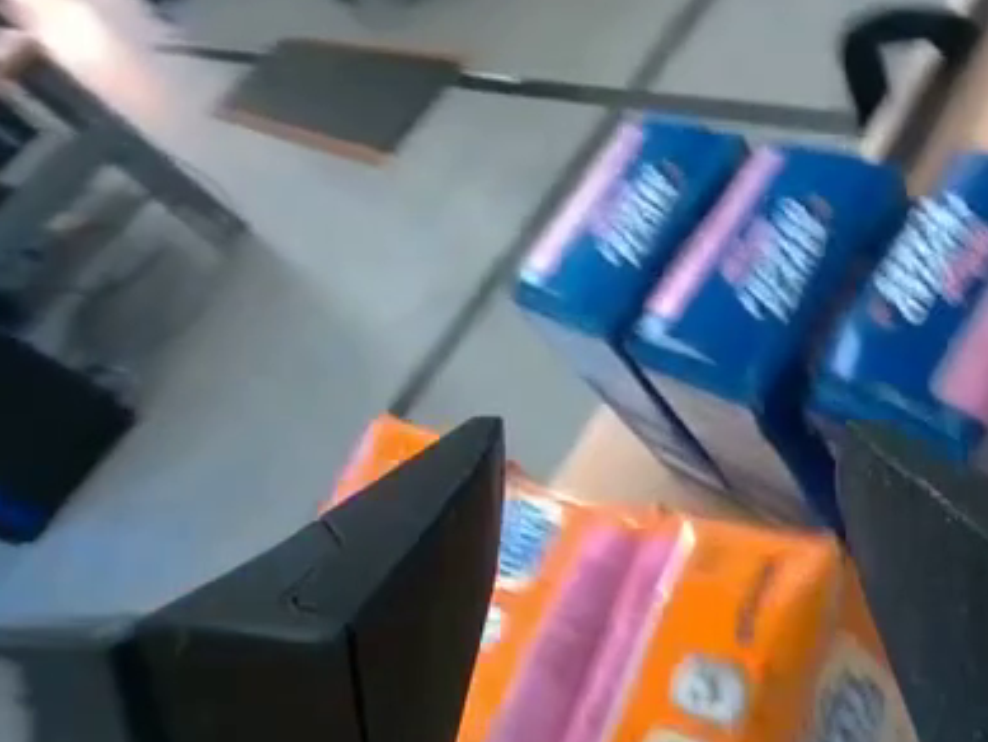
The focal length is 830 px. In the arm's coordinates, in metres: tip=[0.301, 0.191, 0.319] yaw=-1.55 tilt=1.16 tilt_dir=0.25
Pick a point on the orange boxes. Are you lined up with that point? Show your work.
Orange boxes: at (679, 651)
Going straight down, the gripper lands at: (820, 626)
Offset right in the image ≈ -0.025 m
Offset up in the image ≈ -0.002 m
Image right, in the arm's axes = (cos(yaw), sin(yaw)) = (cos(-1.55), sin(-1.55)) = (0.021, -1.000)
Image up, in the arm's axes = (-sin(yaw), cos(yaw)) = (1.000, 0.021)
Move = offset right × image right + offset up × image up = -0.025 × (0.021, -1.000) + (-0.002) × (1.000, 0.021) = (-0.003, 0.025) m
Target = tip + move = (0.301, 0.191) + (-0.003, 0.025) = (0.298, 0.216) m
Distance to move = √((-0.003)² + 0.025²) = 0.025 m
Lined up (within 0.02 m)? 0.025 ≥ 0.02, so no
